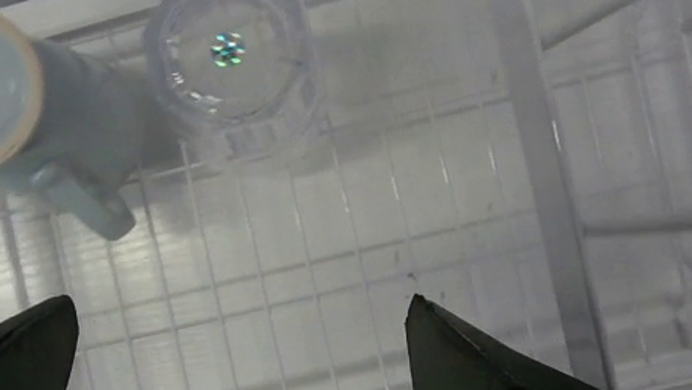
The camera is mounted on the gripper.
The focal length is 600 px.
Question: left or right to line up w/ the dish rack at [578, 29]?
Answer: The lateral correction needed for the dish rack at [578, 29] is to the right.

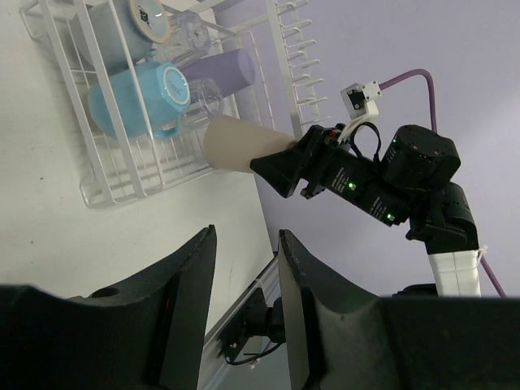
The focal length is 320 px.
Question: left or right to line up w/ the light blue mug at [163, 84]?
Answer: The lateral correction needed for the light blue mug at [163, 84] is to the left.

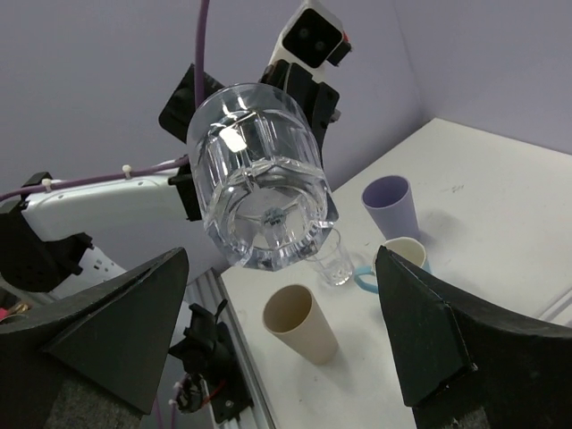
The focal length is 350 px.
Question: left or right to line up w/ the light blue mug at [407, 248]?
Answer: The lateral correction needed for the light blue mug at [407, 248] is to the right.

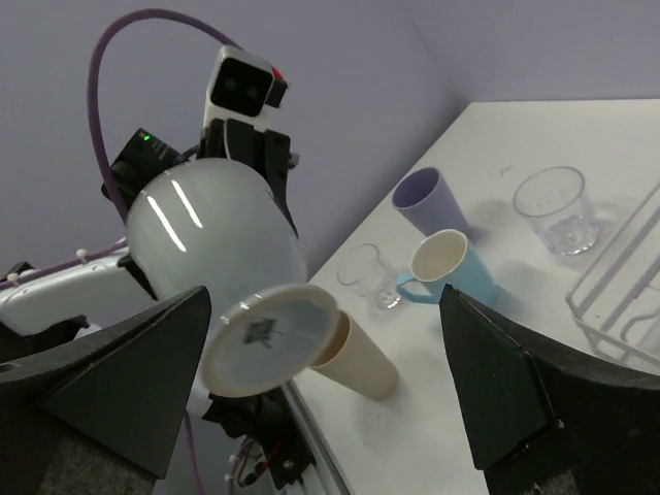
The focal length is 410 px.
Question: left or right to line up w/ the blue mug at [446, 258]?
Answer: The lateral correction needed for the blue mug at [446, 258] is to the right.

